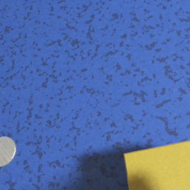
- the cube at (168, 186) or the coin at (2, 151) farther away: coin
- the coin at (2, 151)–the cube at (168, 186) distance (inches): 5.6
- the surface at (150, 53) camera distance (inches): 8.4
- depth of the surface at (21, 115) (inches): 9.1
